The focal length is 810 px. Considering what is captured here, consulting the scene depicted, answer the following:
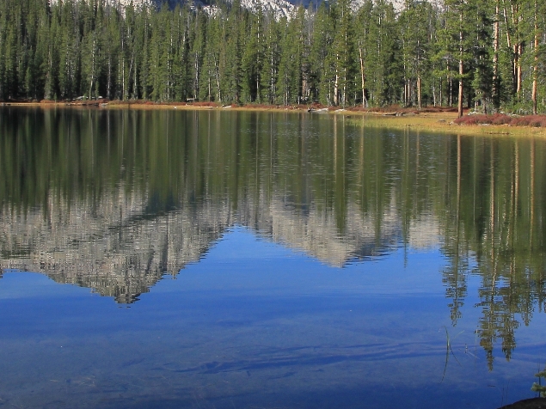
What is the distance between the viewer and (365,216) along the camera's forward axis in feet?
77.7

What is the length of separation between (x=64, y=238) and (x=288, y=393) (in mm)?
11482

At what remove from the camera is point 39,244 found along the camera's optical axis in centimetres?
1957

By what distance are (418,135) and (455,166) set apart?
69.9 ft

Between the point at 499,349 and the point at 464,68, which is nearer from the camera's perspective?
the point at 499,349

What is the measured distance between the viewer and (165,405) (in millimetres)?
9830

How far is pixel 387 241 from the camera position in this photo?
20093 mm

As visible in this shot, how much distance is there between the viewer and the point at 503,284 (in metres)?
15.2

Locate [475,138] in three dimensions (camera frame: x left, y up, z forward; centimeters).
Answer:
(-1322, 434, 5225)

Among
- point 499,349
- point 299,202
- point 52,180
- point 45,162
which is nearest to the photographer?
point 499,349

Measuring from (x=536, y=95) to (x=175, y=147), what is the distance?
3381 centimetres

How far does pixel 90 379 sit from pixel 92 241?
9.38m

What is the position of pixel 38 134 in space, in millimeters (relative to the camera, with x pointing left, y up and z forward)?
(16345, 4948, 56309)

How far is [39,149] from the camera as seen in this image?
144 ft

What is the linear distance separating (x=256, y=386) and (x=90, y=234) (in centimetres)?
1125

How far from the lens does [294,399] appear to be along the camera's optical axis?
1001 centimetres

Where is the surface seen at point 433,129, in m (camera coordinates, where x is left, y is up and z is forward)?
(-12.47, 5.87, 61.93)

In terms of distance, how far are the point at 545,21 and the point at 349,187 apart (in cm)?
4160

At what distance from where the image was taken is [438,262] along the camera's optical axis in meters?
17.5

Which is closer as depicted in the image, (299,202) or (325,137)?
(299,202)

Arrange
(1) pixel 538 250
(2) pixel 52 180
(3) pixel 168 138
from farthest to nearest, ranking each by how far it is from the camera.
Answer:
(3) pixel 168 138, (2) pixel 52 180, (1) pixel 538 250

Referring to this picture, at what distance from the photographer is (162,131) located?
60804mm

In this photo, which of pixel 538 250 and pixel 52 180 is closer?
pixel 538 250
